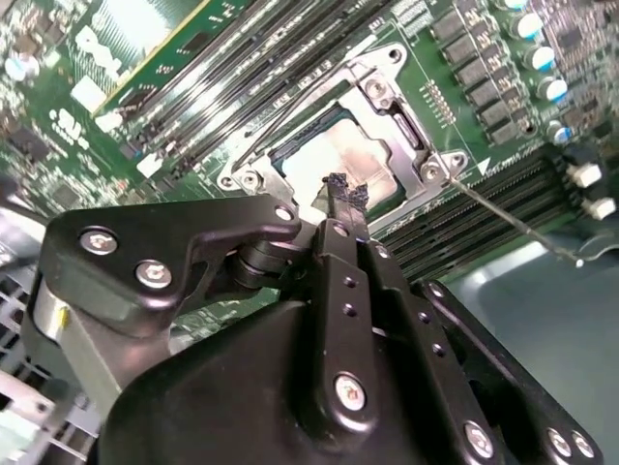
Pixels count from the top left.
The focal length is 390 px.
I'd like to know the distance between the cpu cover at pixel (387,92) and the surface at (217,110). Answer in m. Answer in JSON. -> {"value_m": 0.073}
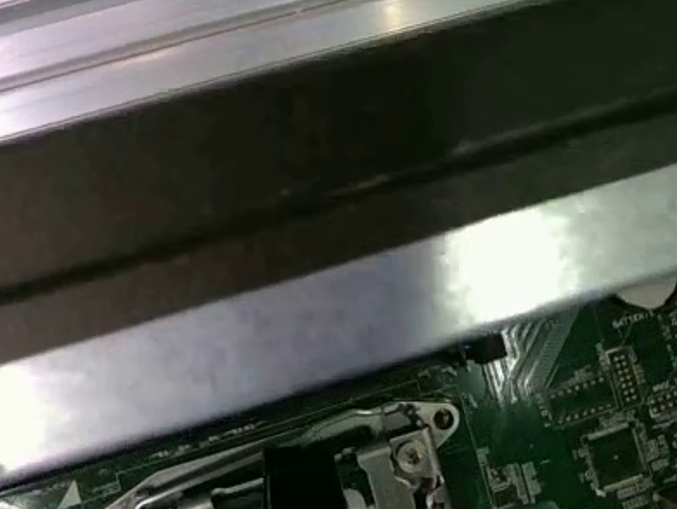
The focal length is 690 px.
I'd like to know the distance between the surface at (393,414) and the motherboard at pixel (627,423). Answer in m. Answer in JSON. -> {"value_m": 0.070}
